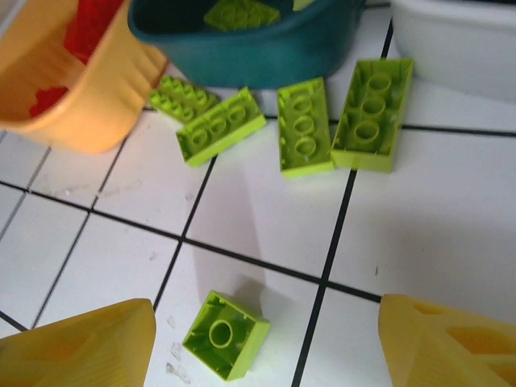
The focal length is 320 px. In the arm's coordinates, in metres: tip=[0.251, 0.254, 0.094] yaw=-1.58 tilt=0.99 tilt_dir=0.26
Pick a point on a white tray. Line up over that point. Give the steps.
White tray: pixel (459, 42)
Going straight down, the gripper lands at: (325, 332)
Error right in the picture ≈ 0.085 m
Error up in the picture ≈ 0.116 m
Picture right, in the arm's axes = (cos(yaw), sin(yaw)) = (cos(-1.58), sin(-1.58)) = (-0.009, -1.000)
Picture up, in the arm's axes = (-sin(yaw), cos(yaw)) = (1.000, -0.009)
Move = error right × picture right + error up × picture up = 0.085 × (-0.009, -1.000) + 0.116 × (1.000, -0.009) = (0.115, -0.086) m
New position = tip + move = (0.251, 0.254) + (0.115, -0.086) = (0.366, 0.168) m
Length of the move = √(0.115² + (-0.086)²) = 0.144 m
Lined up before the move (within 0.02 m)? 0.144 ≥ 0.02, so no
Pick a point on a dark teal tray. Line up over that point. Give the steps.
Dark teal tray: pixel (305, 46)
Going straight down, the gripper lands at: (325, 332)
Error right in the picture ≈ 0.016 m, ignoring height (the point only appears left of the landing spot because of the viewpoint)
Error up in the picture ≈ 0.147 m
Picture right, in the arm's axes = (cos(yaw), sin(yaw)) = (cos(-1.58), sin(-1.58)) = (-0.009, -1.000)
Picture up, in the arm's axes = (-sin(yaw), cos(yaw)) = (1.000, -0.009)
Move = error right × picture right + error up × picture up = 0.016 × (-0.009, -1.000) + 0.147 × (1.000, -0.009) = (0.147, -0.017) m
New position = tip + move = (0.251, 0.254) + (0.147, -0.017) = (0.398, 0.237) m
Length of the move = √(0.147² + (-0.017)²) = 0.148 m
Lined up before the move (within 0.02 m)? 0.148 ≥ 0.02, so no
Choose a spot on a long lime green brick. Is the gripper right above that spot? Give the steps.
Long lime green brick: pixel (372, 120)
Going straight down, the gripper lands at: (325, 332)
Error right in the picture ≈ 0.042 m
Error up in the picture ≈ 0.104 m
Picture right, in the arm's axes = (cos(yaw), sin(yaw)) = (cos(-1.58), sin(-1.58)) = (-0.009, -1.000)
Picture up, in the arm's axes = (-sin(yaw), cos(yaw)) = (1.000, -0.009)
Move = error right × picture right + error up × picture up = 0.042 × (-0.009, -1.000) + 0.104 × (1.000, -0.009) = (0.104, -0.043) m
New position = tip + move = (0.251, 0.254) + (0.104, -0.043) = (0.355, 0.211) m
Length of the move = √(0.104² + (-0.043)²) = 0.113 m
Lined up (within 0.02 m)? 0.113 ≥ 0.02, so no
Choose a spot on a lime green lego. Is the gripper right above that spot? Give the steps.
Lime green lego: pixel (235, 118)
Going straight down, the gripper lands at: (325, 332)
Error right in the picture ≈ -0.046 m
Error up in the picture ≈ 0.143 m
Picture right, in the arm's axes = (cos(yaw), sin(yaw)) = (cos(-1.58), sin(-1.58)) = (-0.009, -1.000)
Picture up, in the arm's axes = (-sin(yaw), cos(yaw)) = (1.000, -0.009)
Move = error right × picture right + error up × picture up = -0.046 × (-0.009, -1.000) + 0.143 × (1.000, -0.009) = (0.143, 0.045) m
New position = tip + move = (0.251, 0.254) + (0.143, 0.045) = (0.394, 0.299) m
Length of the move = √(0.143² + 0.045²) = 0.150 m
Lined up (within 0.02 m)? 0.150 ≥ 0.02, so no
